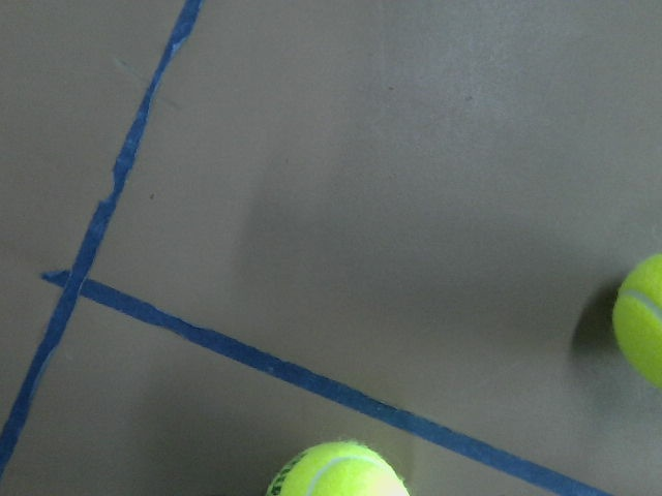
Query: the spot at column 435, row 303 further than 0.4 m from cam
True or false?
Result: false
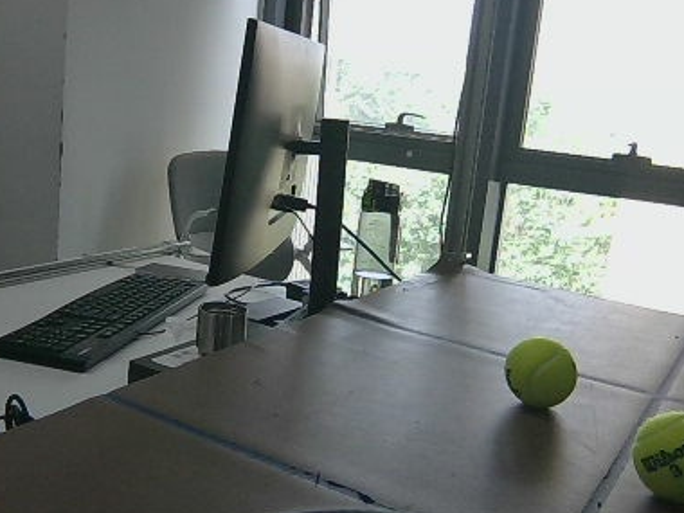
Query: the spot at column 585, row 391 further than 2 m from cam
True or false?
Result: false
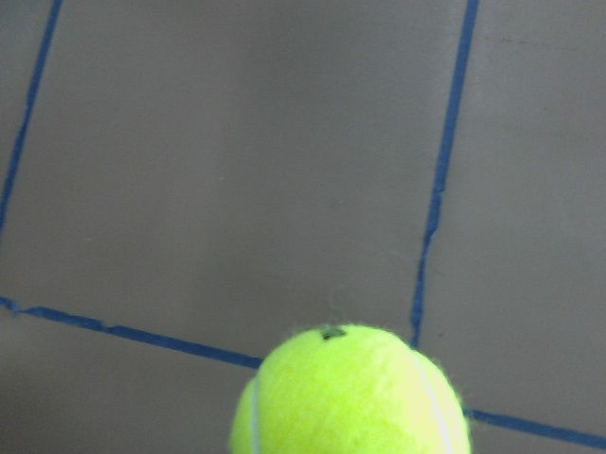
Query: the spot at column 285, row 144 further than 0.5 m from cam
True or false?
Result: false
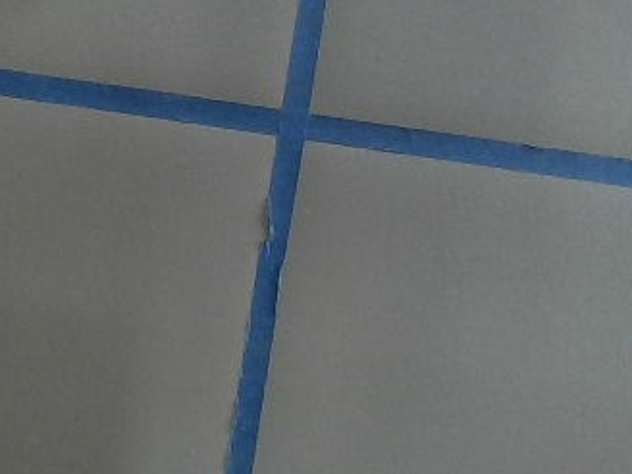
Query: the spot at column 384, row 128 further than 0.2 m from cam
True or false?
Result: true
